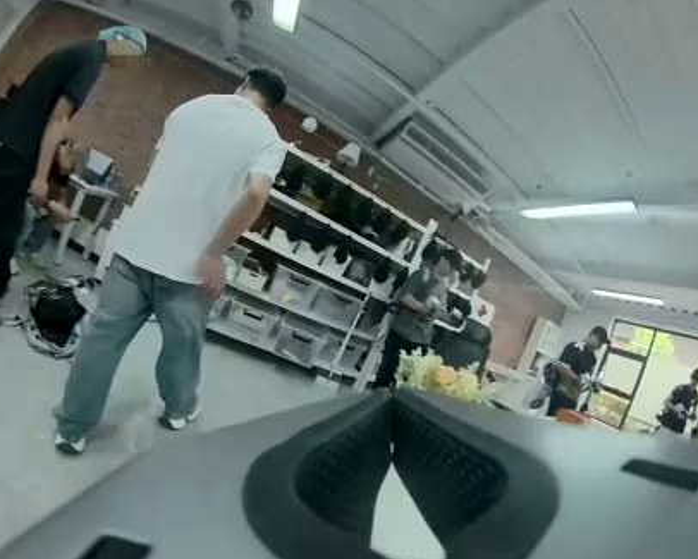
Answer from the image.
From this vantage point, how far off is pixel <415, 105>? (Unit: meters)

2.01m.

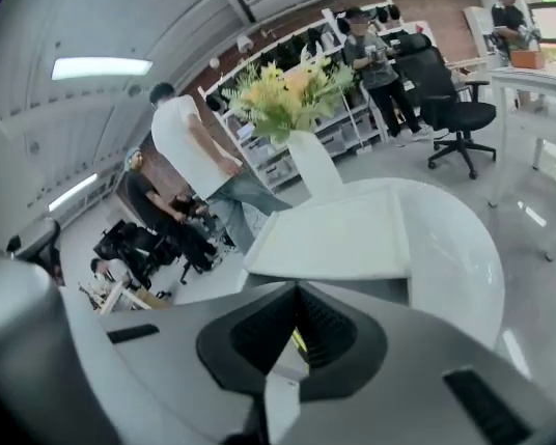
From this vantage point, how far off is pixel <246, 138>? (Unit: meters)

2.12m.

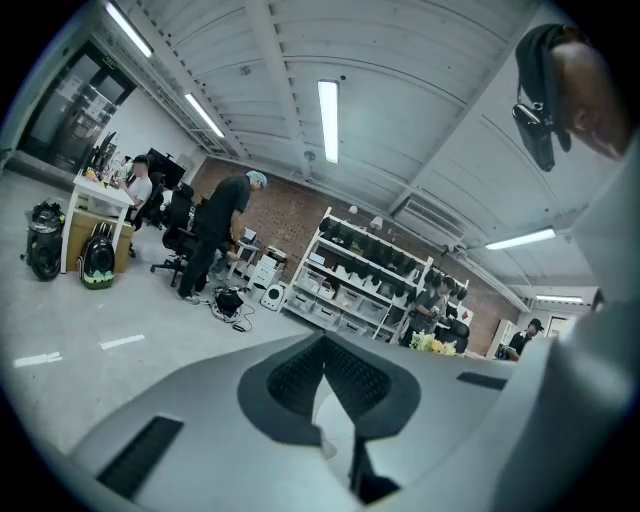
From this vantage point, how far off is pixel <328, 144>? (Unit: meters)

1.74m.

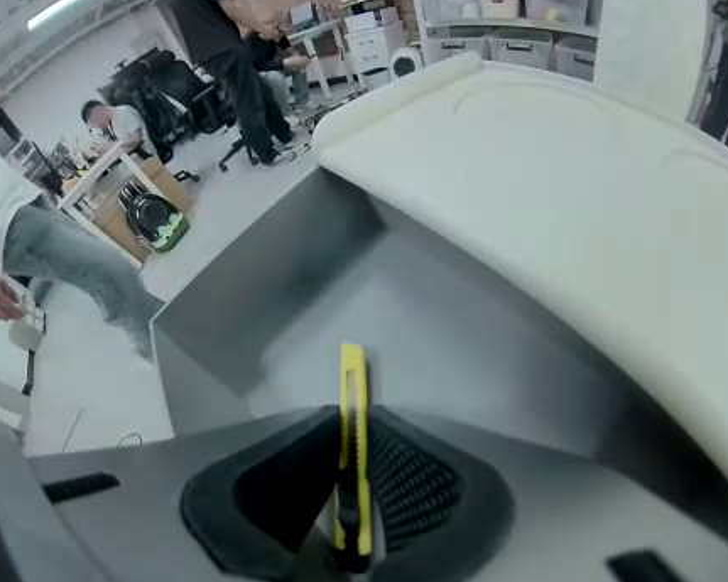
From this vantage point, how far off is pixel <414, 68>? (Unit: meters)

1.61m.

